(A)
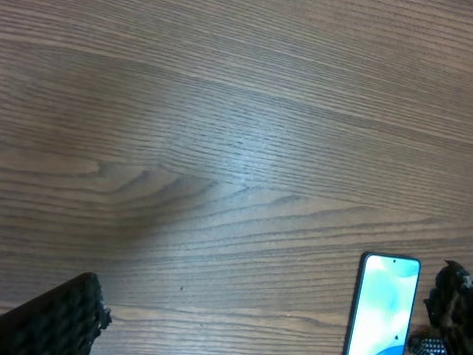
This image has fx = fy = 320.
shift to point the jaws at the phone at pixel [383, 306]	Right 14 centimeters, down 21 centimeters
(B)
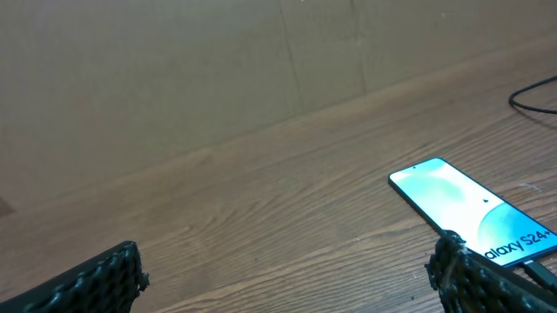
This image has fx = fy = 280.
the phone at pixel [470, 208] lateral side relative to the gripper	Right
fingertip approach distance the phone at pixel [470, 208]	16 centimeters
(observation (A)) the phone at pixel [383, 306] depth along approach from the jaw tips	18 centimeters
